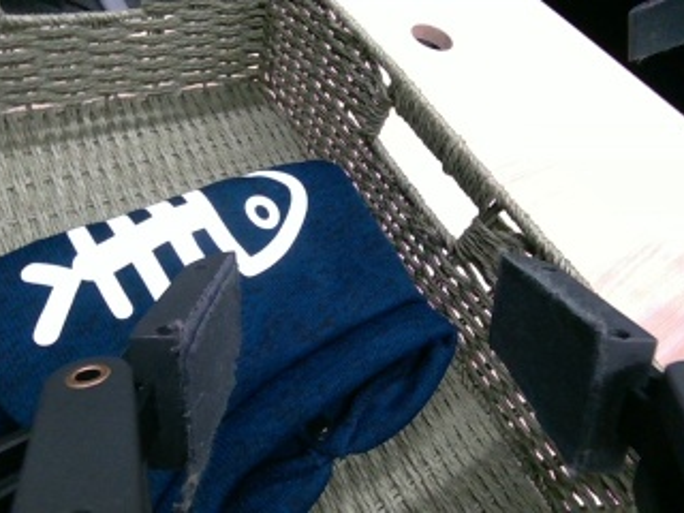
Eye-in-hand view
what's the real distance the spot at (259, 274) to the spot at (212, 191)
About 53 mm apart.
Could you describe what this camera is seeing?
A dark blue piece of fabric with a white fish skeleton design lies in a woven grey-green basket. The basket rests beside or on a pale, wood-like surface with a round hole in it. Two dark gripper fingers reach into the view from the lower part of the picture.
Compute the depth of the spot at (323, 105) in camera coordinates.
Around 316 mm.
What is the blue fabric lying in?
A woven basket.
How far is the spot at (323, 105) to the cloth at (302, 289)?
Around 146 mm.
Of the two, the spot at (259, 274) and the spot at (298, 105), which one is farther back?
the spot at (298, 105)
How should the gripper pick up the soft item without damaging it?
Pinch a fold gently and lift slowly.
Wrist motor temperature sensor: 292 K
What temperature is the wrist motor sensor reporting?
292 K
